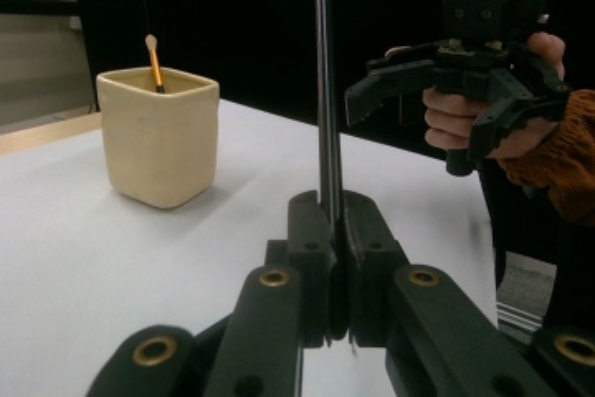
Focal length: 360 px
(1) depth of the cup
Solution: 29.6 cm.
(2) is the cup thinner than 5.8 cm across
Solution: No.
